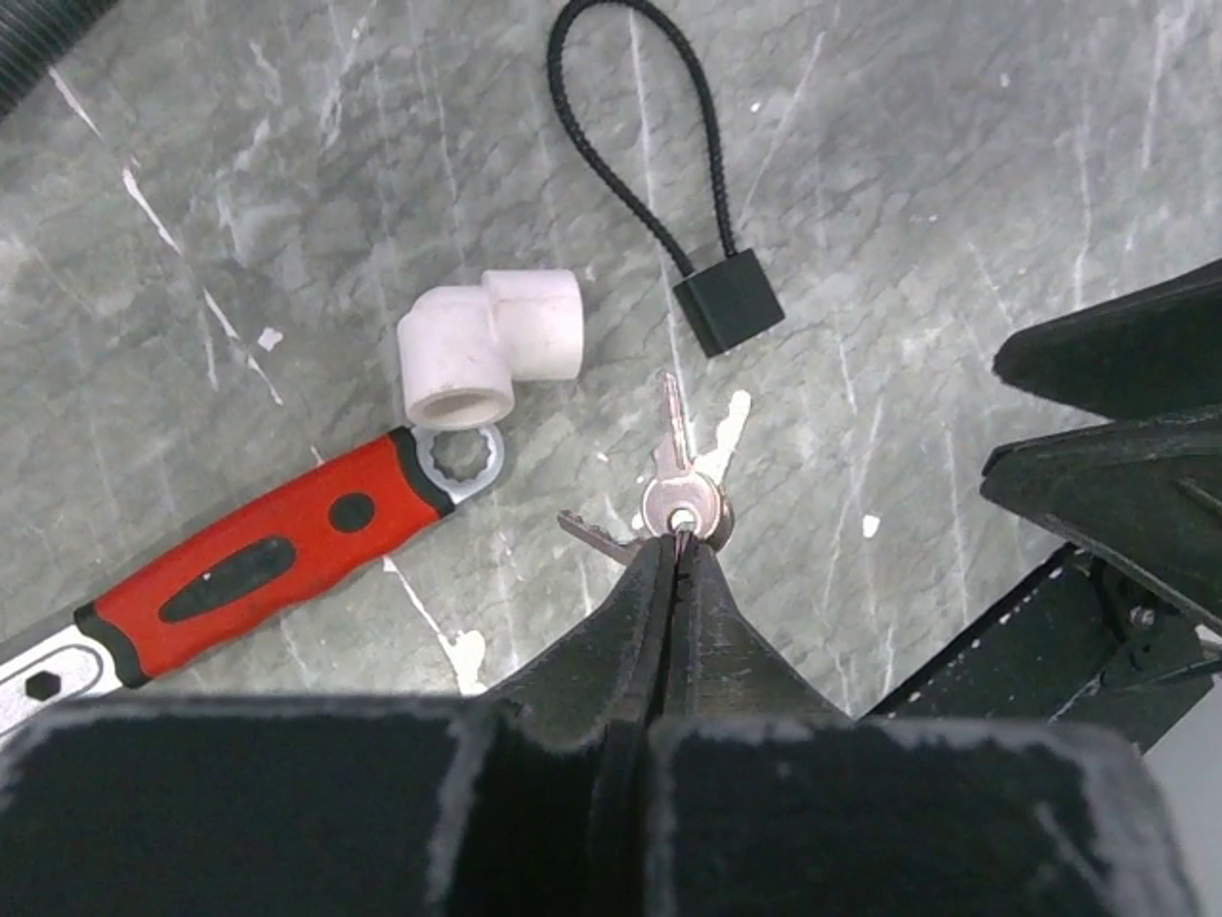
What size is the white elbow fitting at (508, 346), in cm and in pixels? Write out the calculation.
True size ≈ 5.7 cm
Edges: (399, 359), (581, 338)
Apparent size = √((581 − 399)² + (359 − 338)²) = 183 px
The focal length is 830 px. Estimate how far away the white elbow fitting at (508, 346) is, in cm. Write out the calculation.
Distance from the camera = focal length × true size ÷ apparent size = 830 × 5.7 ÷ 183 = 25.9 cm
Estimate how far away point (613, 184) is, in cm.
30.4
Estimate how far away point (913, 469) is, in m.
0.373
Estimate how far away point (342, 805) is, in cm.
3.2
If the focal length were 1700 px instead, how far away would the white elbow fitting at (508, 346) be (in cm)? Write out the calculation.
Distance from the camera = focal length × true size ÷ apparent size = 1700 × 5.7 ÷ 183 = 53.0 cm
